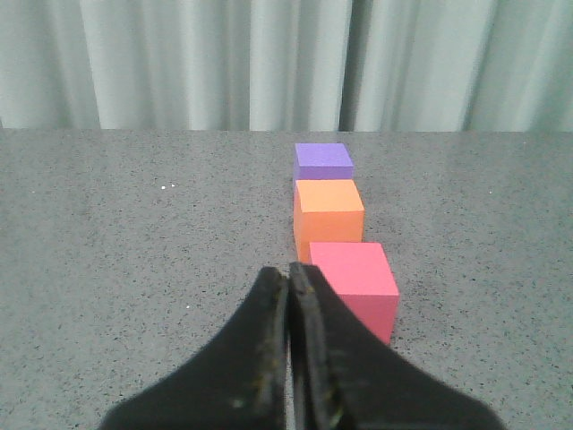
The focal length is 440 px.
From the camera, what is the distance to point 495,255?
45.5 cm

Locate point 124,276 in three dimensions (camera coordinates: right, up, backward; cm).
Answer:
(-15.0, -7.5, -40.5)

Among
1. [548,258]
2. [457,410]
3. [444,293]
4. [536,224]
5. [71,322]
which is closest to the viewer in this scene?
[457,410]

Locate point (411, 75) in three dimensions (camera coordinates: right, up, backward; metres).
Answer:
(0.203, 0.195, -0.722)

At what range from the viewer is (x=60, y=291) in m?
0.386

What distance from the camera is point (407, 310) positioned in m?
0.384

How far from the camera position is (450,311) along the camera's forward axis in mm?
386

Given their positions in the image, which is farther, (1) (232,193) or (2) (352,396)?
(1) (232,193)

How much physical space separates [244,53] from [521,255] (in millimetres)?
469

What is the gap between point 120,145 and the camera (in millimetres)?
638

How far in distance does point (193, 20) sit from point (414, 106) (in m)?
0.380

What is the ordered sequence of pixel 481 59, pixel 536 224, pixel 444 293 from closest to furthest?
pixel 444 293
pixel 536 224
pixel 481 59

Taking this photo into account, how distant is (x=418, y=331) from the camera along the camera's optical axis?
1.196 feet

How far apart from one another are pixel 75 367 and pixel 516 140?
0.690 meters

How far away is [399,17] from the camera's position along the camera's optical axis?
0.654 meters

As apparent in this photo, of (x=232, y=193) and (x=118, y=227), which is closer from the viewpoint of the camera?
(x=118, y=227)

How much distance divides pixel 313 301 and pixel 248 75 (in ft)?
2.081

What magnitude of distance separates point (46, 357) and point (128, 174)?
0.927ft

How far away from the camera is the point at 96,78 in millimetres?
646

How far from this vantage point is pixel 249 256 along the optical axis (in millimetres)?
437

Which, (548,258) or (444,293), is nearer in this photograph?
(444,293)

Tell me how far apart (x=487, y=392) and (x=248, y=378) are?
315 millimetres

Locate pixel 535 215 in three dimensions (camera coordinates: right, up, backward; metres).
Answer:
(0.294, -0.024, -0.524)
